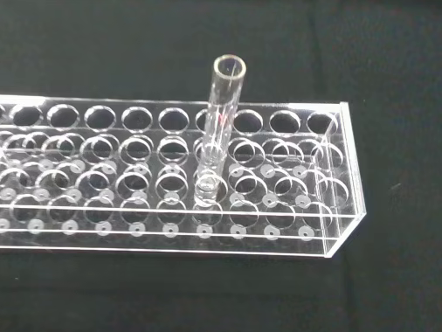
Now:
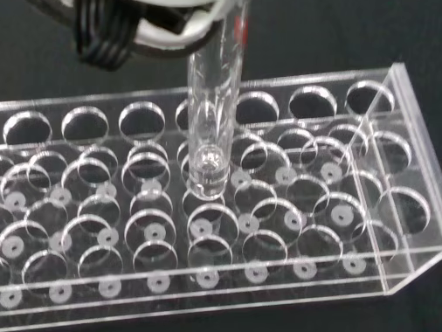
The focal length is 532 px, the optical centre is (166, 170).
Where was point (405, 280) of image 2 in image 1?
[337, 244]
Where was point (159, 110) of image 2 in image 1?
[185, 114]
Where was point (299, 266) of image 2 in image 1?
[268, 231]
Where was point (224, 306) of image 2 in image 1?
[214, 250]
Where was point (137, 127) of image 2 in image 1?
[171, 125]
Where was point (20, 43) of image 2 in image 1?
[88, 55]
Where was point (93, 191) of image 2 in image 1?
[134, 163]
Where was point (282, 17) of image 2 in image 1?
[281, 58]
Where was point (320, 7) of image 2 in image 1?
[309, 54]
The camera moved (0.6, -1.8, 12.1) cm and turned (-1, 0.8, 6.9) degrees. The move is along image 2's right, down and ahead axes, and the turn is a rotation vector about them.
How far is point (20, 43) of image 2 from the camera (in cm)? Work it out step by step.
Same point in image 1: (88, 55)
Lens distortion: small
Corrected for the turn = (88, 55) rotated by (1, -0.8, -6.9) degrees = (66, 56)
Disparity in x = 66 - 20 = 46 px
Pixels from centre = 66 - 166 = -100 px
Depth = (focal length × move right - pixels from centre × move ahead) / disparity = (532 × 0.6 - (-100) × 12.1) / 46 = (319.2 - (-1210)) / 46 = 1529.2 / 46 = 33.2 cm
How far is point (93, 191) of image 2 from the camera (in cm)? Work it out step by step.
Same point in image 1: (134, 163)
Lens distortion: small
Corrected for the turn = (134, 163) rotated by (1, -0.8, -6.9) degrees = (125, 158)
Disparity in y = 158 - 191 = -33 px
Pixels from centre = 158 - 170 = -12 px
Depth = (focal length × move down - pixels from centre × move ahead) / disparity = (532 × (-1.8) - (-12) × 12.1) / (-33) = (-957.6 - (-145.2)) / (-33) = -812.4 / (-33) = 24.6 cm
